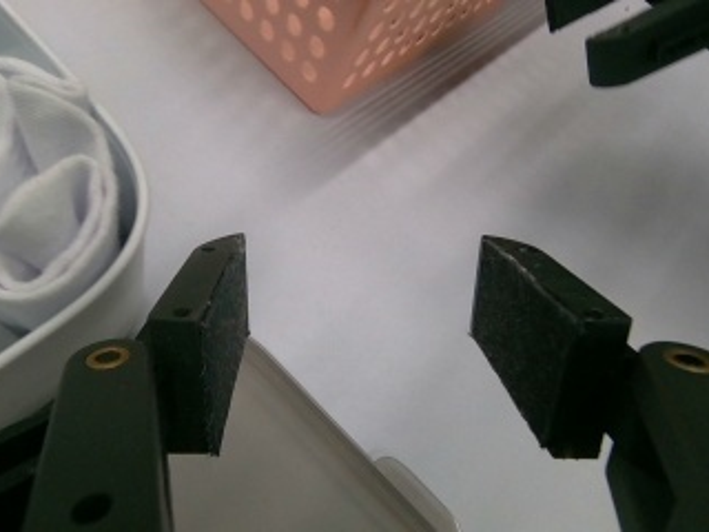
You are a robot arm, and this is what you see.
Could you estimate how far the rolled white sock at (x=1, y=236) is from the camera, in meters? Leave out the unit. -> 0.094
Compute the depth of the spot at pixel (x=426, y=486) in camera coordinates. (Unit: meters) Leave out the unit. -> 0.193
Which has more distance from the camera: the spot at pixel (x=213, y=100) or the spot at pixel (x=275, y=333)? -> spot at pixel (x=213, y=100)
The spot at pixel (x=273, y=488) — depth, in meters? Leave out the unit. -> 0.170
So how far away from us is the spot at pixel (x=437, y=171) in this picture, in meters? Leave out the unit. -> 0.261
What's the camera's distance to the spot at pixel (x=127, y=264), in meters? Leave out the unit. -> 0.111
What's the distance between the spot at pixel (x=275, y=333) and the rolled white sock at (x=1, y=236), in meters? Leave out the unit. -> 0.115
Give me the direct distance from the spot at pixel (x=437, y=171) to the spot at pixel (x=426, y=486). (Unit: meters) Leave out the unit. -> 0.154
